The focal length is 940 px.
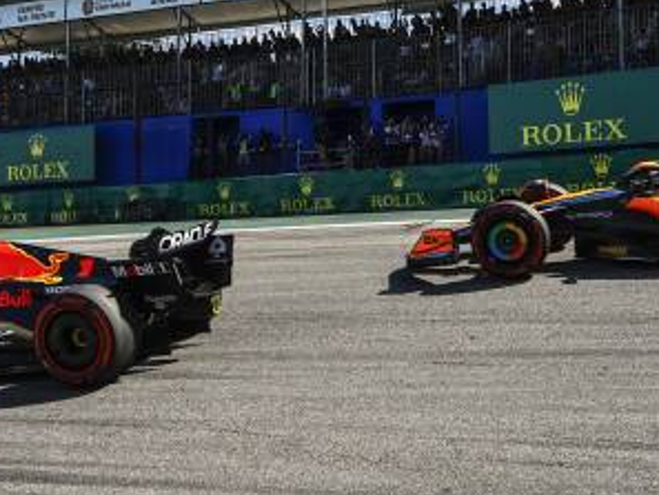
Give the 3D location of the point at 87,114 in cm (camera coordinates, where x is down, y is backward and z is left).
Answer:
(-404, -2802, 737)

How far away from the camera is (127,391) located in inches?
249

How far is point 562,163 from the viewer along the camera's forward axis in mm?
20159

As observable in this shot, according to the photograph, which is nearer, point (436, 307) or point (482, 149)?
point (436, 307)

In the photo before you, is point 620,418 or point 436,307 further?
point 436,307

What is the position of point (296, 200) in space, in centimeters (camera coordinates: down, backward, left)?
(-113, -2261, 81)

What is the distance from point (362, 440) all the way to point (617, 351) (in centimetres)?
232

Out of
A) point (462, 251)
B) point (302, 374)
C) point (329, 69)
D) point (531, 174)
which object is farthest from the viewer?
point (329, 69)

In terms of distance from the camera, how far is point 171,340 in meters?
7.61

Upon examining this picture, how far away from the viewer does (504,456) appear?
4.69 meters

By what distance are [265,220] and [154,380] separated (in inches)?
584

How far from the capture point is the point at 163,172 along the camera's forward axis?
88.2 ft

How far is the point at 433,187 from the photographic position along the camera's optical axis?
2128 centimetres

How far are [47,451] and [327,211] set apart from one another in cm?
1727

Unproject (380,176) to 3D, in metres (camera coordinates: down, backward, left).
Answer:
(-1.66, -21.88, -1.17)

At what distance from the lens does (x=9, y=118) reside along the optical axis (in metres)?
29.1

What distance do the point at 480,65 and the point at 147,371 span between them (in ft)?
59.7

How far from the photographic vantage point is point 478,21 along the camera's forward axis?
958 inches

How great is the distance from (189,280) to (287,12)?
23.2 m

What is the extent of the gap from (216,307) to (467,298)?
234cm

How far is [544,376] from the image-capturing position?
6.07 meters

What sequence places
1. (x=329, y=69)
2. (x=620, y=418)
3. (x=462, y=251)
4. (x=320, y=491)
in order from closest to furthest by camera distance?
(x=320, y=491), (x=620, y=418), (x=462, y=251), (x=329, y=69)

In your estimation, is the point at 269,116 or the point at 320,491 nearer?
the point at 320,491
